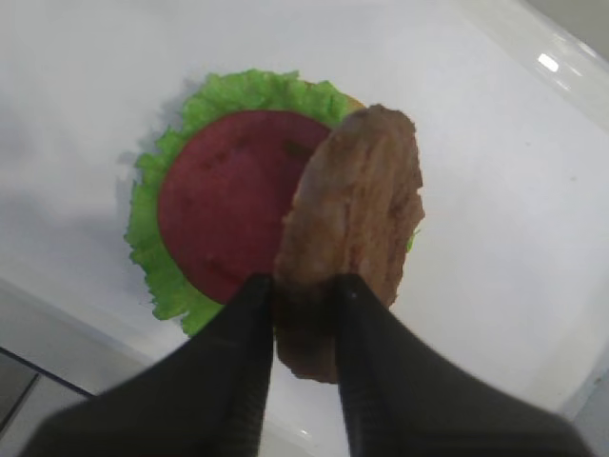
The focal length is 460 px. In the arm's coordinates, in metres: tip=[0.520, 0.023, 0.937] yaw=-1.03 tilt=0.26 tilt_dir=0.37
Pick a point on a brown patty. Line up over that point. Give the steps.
Brown patty: pixel (354, 218)
Going straight down, the gripper lands at: (305, 309)
Offset right in the image ~ 0.013 m
Offset up in the image ~ 0.025 m
Image right, in the arm's axes = (cos(yaw), sin(yaw)) = (cos(-1.03), sin(-1.03)) = (0.515, -0.857)
Image up, in the arm's axes = (-sin(yaw), cos(yaw)) = (0.857, 0.515)
Move = offset right * image right + offset up * image up = 0.013 * (0.515, -0.857) + 0.025 * (0.857, 0.515) = (0.028, 0.002) m
New position = tip + move = (0.520, 0.023) + (0.028, 0.002) = (0.548, 0.025) m
Length of the move = sqrt(0.028**2 + 0.002**2) = 0.028 m
Already lined up (within 0.02 m)? 0.028 >= 0.02, so no
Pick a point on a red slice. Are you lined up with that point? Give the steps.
Red slice: pixel (231, 181)
Going straight down, the gripper lands at: (305, 309)
Offset right in the image ~ -0.026 m
Offset up in the image ~ 0.030 m
Image right, in the arm's axes = (cos(yaw), sin(yaw)) = (cos(-1.03), sin(-1.03)) = (0.515, -0.857)
Image up, in the arm's axes = (-sin(yaw), cos(yaw)) = (0.857, 0.515)
Move = offset right * image right + offset up * image up = -0.026 * (0.515, -0.857) + 0.030 * (0.857, 0.515) = (0.012, 0.038) m
New position = tip + move = (0.520, 0.023) + (0.012, 0.038) = (0.532, 0.061) m
Length of the move = sqrt(0.012**2 + 0.038**2) = 0.040 m
Lined up (within 0.02 m)? 0.040 >= 0.02, so no
